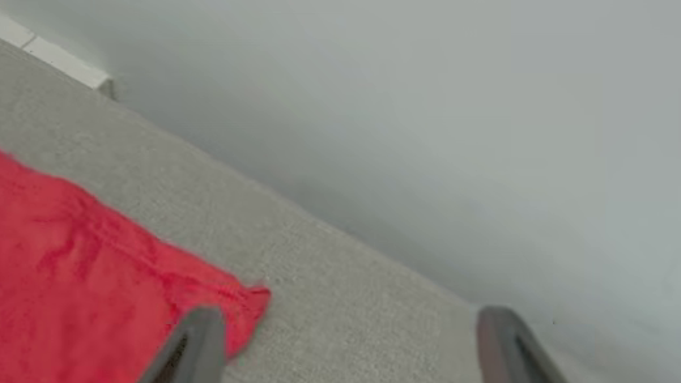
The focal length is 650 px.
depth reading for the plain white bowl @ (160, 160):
No plain white bowl visible
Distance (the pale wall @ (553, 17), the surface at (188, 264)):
25.3 centimetres
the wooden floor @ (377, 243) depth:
Not in frame
